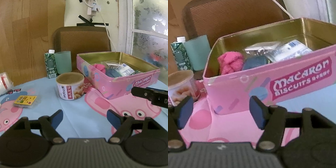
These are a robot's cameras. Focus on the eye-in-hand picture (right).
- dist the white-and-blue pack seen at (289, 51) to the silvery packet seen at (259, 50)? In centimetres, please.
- It comes to 7.2 centimetres.
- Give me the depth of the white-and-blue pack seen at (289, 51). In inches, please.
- About 13.1 inches.
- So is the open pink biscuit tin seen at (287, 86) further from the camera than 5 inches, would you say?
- Yes.
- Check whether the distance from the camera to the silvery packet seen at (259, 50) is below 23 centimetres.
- No.
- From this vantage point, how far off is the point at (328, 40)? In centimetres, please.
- Somewhere near 36.5 centimetres.
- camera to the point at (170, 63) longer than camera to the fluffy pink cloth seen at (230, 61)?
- Yes.
